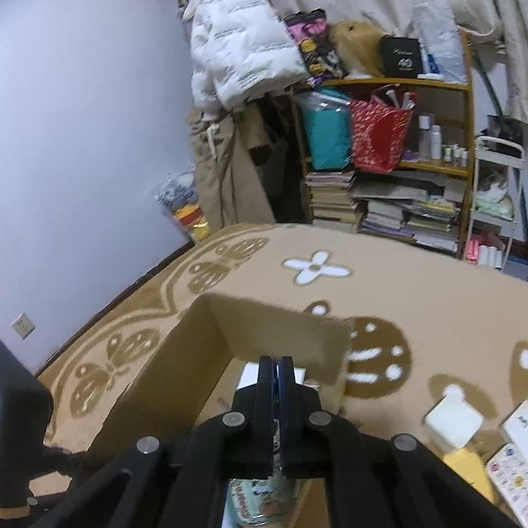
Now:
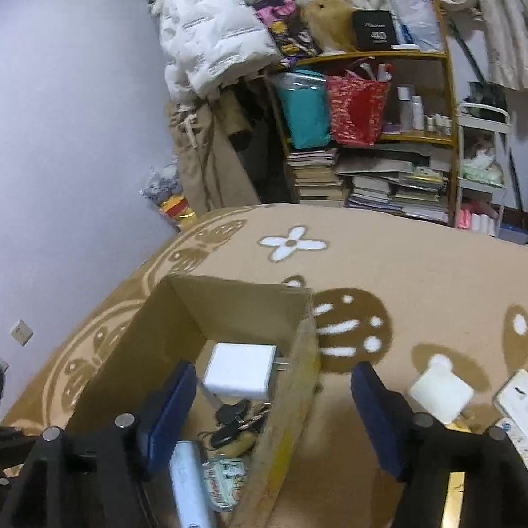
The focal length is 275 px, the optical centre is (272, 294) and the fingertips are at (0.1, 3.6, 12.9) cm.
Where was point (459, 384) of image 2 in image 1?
[470, 412]
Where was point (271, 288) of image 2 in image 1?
[312, 317]
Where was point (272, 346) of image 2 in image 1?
[302, 369]
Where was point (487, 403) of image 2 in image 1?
[493, 430]
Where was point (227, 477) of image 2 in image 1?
[255, 493]
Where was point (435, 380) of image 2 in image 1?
[448, 408]
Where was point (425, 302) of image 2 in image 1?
[442, 335]
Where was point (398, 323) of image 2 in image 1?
[418, 354]
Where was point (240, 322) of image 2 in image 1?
[272, 345]
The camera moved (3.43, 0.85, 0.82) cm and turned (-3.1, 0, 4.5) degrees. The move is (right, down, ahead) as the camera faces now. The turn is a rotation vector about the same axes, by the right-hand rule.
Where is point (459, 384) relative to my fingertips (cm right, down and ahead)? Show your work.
In image 1: (470, 412)
Lens distortion: too large to triangulate
Depth ≈ 18.8 cm
Right of the camera ≈ 16.1 cm
Down from the camera ≈ 7.8 cm
From the fingertips = (right, down, depth) - fingertips = (16.1, 7.8, 18.8) - (0.1, 3.6, 12.9) = (16.0, 4.2, 5.9) cm
Between the fingers? no
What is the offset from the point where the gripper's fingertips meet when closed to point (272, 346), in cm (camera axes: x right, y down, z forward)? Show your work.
In image 1: (302, 369)
Lens distortion: small
Without the rotation = (302, 369) rotated by (3.1, 0, -4.5) degrees = (307, 351)
Parallax in x = 307 - 272 = 35 px
Pixels from centre = 307 - 272 = 35 px
Depth = (focal length · move right - pixels from centre · move ahead) / parallax = (275 · 3.43 - 35 · 0.82) / 35 = (943.25 - 28.7) / 35 = 914.55 / 35 = 26.1 cm
Right of the camera = (x - centre x) · depth / focal length = (272 - 272) · 26.1 / 275 = 0.0 cm
Down from the camera = (y - centre y) · depth / focal length = (346 - 294) · 26.1 / 275 = 4.9 cm
From the fingertips = (right, down, depth) - fingertips = (0.0, 4.9, 26.1) - (0.1, 3.6, 12.9) = (-0.1, 1.3, 13.2) cm
Between the fingers? no
